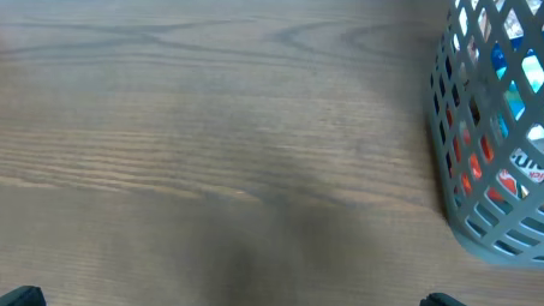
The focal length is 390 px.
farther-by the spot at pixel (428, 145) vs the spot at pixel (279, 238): 6.4 centimeters.
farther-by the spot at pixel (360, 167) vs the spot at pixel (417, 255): 5.6 centimeters.
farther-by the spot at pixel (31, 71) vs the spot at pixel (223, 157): 8.4 centimeters.
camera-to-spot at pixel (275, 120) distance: 44.8 centimeters.
